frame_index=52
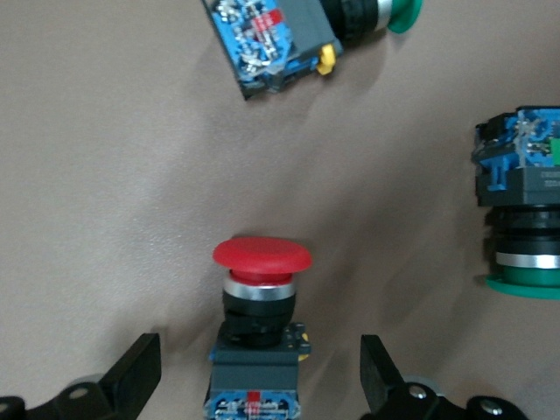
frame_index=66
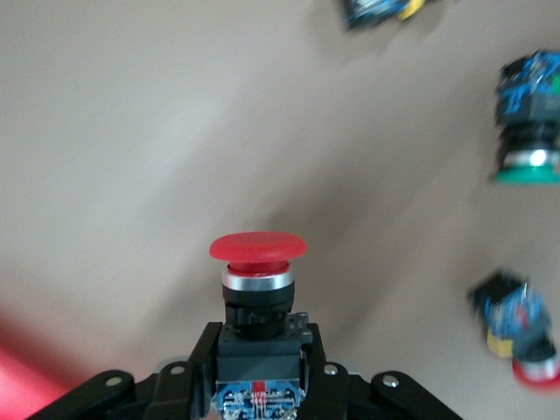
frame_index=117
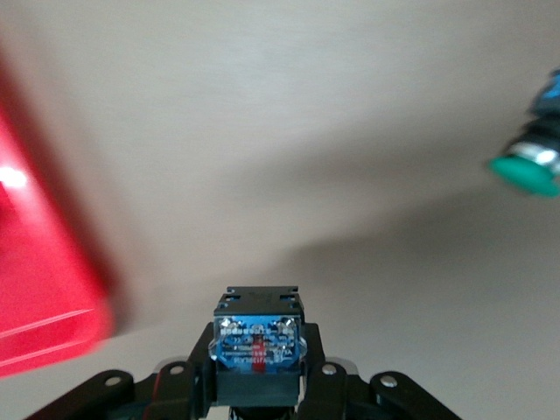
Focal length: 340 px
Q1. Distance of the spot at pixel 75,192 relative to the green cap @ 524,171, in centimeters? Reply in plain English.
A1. In the real scene, the green cap @ 524,171 and the spot at pixel 75,192 are separated by 28.7 centimetres, point to point.

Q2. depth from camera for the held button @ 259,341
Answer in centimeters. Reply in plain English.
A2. The range from the camera to the held button @ 259,341 is 13.1 centimetres.

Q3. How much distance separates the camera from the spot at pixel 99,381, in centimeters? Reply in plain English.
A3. The depth of the spot at pixel 99,381 is 10.7 centimetres.

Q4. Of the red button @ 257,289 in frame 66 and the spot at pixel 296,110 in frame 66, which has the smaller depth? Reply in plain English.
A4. Checking the red button @ 257,289 in frame 66 against the spot at pixel 296,110 in frame 66, the one with less depth is the red button @ 257,289 in frame 66.

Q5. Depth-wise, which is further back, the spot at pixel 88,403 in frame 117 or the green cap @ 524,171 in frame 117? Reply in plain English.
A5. Given the spot at pixel 88,403 in frame 117 and the green cap @ 524,171 in frame 117, the farther one from the lens is the green cap @ 524,171 in frame 117.

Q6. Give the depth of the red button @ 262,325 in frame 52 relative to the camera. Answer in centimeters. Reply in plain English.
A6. The estimated depth of the red button @ 262,325 in frame 52 from the camera is 12.6 centimetres.

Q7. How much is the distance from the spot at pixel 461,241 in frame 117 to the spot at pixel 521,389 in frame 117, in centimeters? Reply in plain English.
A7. As the crow flies, the spot at pixel 461,241 in frame 117 to the spot at pixel 521,389 in frame 117 is 12.7 centimetres.

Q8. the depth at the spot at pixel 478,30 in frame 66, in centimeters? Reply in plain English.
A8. From the look of it, the spot at pixel 478,30 in frame 66 is 22.0 centimetres from the camera.

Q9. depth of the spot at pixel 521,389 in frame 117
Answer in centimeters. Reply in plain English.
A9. From the look of it, the spot at pixel 521,389 in frame 117 is 24.7 centimetres from the camera.

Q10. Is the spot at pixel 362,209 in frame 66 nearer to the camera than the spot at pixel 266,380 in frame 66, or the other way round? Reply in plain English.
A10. Measured from the camera, the closer of the spot at pixel 266,380 in frame 66 and the spot at pixel 362,209 in frame 66 is the spot at pixel 266,380 in frame 66.

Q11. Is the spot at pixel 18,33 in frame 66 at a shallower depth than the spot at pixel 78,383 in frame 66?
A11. yep

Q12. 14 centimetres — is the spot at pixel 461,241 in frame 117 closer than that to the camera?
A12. nope

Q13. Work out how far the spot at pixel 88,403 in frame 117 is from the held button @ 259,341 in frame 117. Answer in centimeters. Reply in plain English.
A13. distance from the spot at pixel 88,403 in frame 117 to the held button @ 259,341 in frame 117 is roughly 5.8 centimetres

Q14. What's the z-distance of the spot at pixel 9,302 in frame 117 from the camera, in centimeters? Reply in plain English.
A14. Along the camera's viewing axis, the spot at pixel 9,302 in frame 117 is 27.9 centimetres out.

